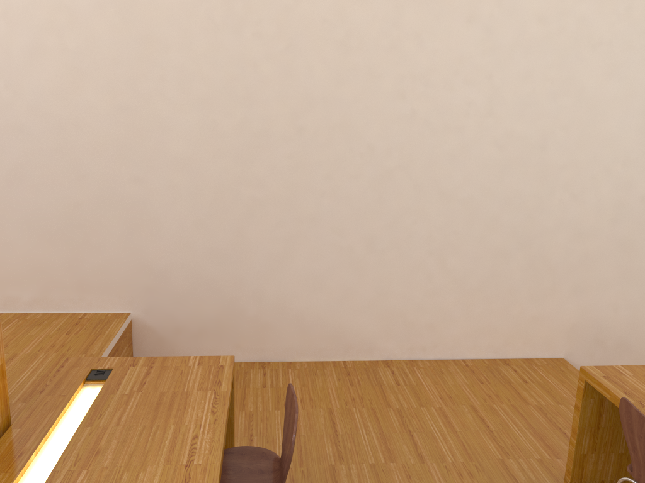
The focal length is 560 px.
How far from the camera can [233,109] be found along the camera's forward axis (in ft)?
11.8

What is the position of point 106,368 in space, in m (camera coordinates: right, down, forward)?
(-0.95, 0.56, 2.46)

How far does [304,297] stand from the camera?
391cm

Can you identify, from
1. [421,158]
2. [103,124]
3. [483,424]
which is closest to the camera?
[483,424]

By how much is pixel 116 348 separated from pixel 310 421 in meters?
1.27

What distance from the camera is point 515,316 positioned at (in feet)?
13.5

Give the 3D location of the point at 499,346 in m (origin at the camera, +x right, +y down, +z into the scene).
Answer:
(1.32, 0.78, 4.15)

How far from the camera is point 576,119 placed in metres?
3.83

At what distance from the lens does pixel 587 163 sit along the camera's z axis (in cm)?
391

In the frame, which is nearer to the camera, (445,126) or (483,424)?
(483,424)

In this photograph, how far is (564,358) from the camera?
4.23 meters

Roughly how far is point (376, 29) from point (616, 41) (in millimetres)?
1629

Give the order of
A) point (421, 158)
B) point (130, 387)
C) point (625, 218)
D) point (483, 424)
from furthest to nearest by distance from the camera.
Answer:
1. point (625, 218)
2. point (421, 158)
3. point (483, 424)
4. point (130, 387)

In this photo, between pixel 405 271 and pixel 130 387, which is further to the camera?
pixel 405 271

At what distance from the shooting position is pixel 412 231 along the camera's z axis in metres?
3.89

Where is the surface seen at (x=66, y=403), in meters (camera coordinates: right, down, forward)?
(-0.99, 0.63, 2.15)

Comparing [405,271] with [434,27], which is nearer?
[434,27]

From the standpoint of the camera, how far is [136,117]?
3.54m

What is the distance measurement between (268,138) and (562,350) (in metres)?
2.68

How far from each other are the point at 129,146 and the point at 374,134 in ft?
5.22

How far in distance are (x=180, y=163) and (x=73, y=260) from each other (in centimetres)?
96

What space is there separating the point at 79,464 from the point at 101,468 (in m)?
0.08

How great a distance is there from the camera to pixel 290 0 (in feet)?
11.4
